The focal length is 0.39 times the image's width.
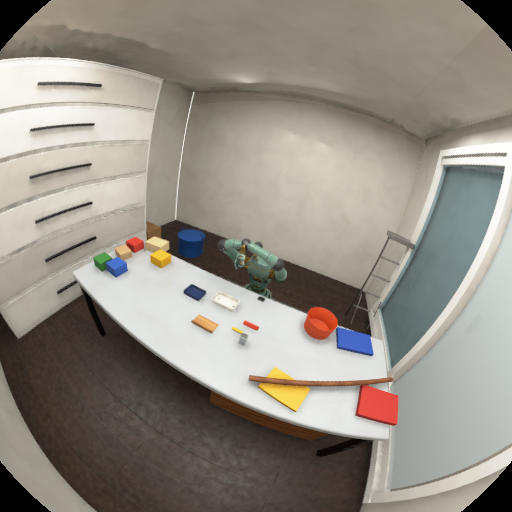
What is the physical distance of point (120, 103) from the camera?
4.156 feet

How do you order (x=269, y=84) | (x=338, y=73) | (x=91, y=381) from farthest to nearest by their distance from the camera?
1. (x=269, y=84)
2. (x=338, y=73)
3. (x=91, y=381)

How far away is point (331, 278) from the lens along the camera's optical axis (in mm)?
3380

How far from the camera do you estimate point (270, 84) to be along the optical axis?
214.2cm

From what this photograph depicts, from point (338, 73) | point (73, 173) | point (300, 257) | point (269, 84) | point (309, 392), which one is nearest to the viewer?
point (309, 392)

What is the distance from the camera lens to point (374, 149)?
2.314 metres

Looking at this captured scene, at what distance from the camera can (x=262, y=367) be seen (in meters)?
0.896

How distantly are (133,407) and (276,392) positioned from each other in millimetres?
1186

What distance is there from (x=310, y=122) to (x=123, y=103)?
8.491 ft

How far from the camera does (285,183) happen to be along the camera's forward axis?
10.046 ft

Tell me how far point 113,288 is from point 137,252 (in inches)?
19.50

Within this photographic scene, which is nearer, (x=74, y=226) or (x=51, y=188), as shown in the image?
(x=51, y=188)

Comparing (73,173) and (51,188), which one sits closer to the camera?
(51,188)

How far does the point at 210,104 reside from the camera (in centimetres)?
288.5

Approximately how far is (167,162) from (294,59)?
9.367 ft

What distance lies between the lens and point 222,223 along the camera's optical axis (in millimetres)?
3793

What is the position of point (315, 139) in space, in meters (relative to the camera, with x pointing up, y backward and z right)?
(1.802, -2.599, 0.920)

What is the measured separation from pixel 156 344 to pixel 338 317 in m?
2.348

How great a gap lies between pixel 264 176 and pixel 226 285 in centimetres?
234.2

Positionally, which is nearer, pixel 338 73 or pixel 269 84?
pixel 338 73

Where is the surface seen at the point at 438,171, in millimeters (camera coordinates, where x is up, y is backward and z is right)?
(924, -1360, 1996)

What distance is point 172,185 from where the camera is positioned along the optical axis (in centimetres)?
363.3

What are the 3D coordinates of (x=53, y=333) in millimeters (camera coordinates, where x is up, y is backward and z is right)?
(-798, -1146, -2085)
